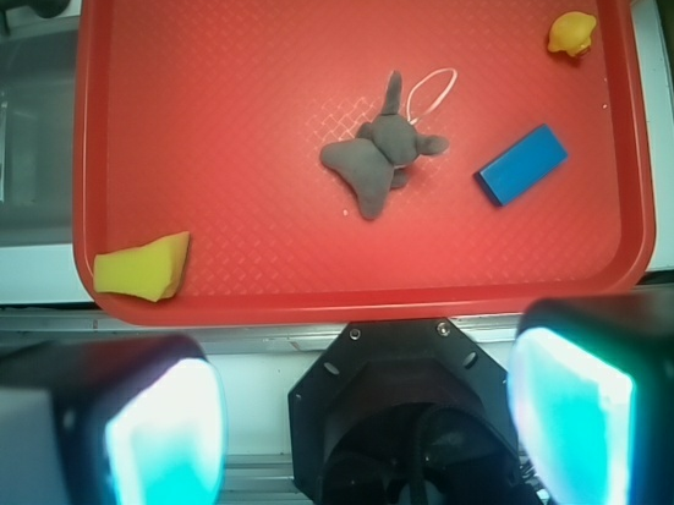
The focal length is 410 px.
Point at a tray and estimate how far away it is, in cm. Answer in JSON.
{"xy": [242, 43], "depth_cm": 29.4}
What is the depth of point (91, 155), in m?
0.278
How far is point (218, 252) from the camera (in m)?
0.282
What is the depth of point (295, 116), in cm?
29.1
